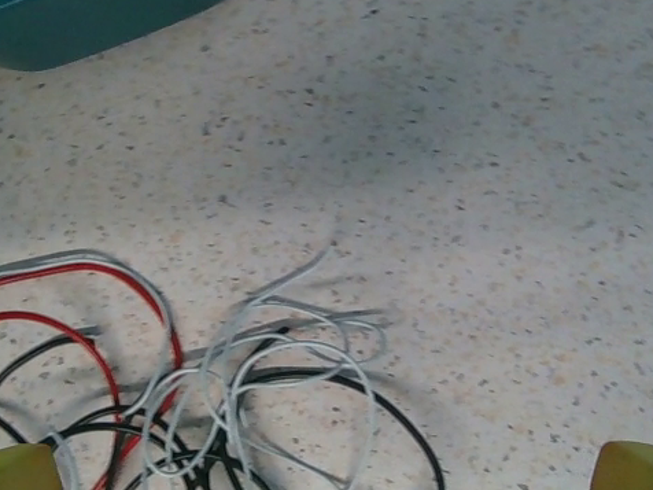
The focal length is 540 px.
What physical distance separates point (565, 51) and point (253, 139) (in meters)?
0.134

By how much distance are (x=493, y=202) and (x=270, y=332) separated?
0.105m

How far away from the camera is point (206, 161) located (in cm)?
23.3

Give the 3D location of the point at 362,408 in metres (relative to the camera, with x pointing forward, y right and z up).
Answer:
(0.216, 0.015, -0.067)

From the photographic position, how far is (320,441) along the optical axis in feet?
0.710

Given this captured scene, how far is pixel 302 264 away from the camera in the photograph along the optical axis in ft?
0.737

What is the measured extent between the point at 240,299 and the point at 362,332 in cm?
5.3

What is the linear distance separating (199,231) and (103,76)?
0.084 metres

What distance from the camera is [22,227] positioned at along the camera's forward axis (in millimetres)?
237

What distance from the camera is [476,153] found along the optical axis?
223 millimetres

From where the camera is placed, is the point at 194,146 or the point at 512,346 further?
the point at 194,146

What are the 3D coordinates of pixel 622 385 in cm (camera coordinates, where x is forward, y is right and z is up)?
(20.9, 11.6, -5.5)

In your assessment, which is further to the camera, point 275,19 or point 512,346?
point 275,19

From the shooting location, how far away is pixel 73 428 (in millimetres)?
203

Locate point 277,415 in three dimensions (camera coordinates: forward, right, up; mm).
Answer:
(219, -20, -71)

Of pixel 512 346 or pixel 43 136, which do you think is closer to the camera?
pixel 512 346

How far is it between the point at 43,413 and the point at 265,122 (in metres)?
0.159

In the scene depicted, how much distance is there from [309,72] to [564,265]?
5.21 inches

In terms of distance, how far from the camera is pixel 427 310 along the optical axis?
21.8 centimetres

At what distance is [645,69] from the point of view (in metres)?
0.221

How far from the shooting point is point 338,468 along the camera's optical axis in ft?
0.704
